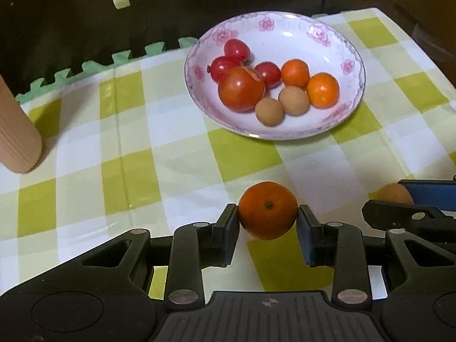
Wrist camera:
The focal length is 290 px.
Width across the big red tomato at (241, 88), please. 3.9 centimetres
In this picture, how far from the camera is the big red tomato at (241, 88)? 25.3 centimetres
